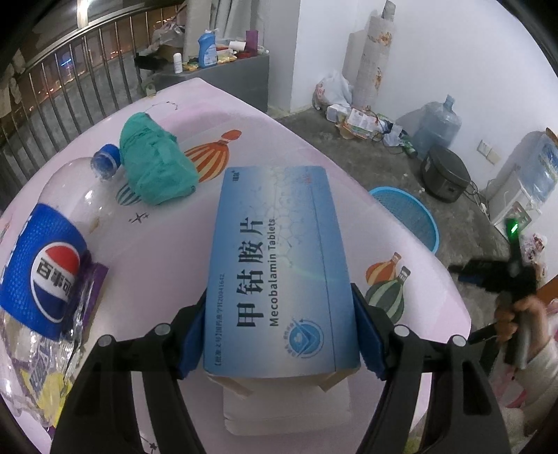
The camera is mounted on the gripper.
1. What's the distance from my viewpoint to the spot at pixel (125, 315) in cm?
10.5 cm.
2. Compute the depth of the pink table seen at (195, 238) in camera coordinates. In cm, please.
14.0 cm.
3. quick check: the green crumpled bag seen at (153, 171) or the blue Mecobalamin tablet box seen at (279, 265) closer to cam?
The blue Mecobalamin tablet box.
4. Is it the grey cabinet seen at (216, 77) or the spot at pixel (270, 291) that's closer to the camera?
The spot at pixel (270, 291).
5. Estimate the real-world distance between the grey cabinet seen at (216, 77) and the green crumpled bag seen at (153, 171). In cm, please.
92.9 cm.
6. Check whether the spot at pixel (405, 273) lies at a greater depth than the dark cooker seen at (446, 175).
No.
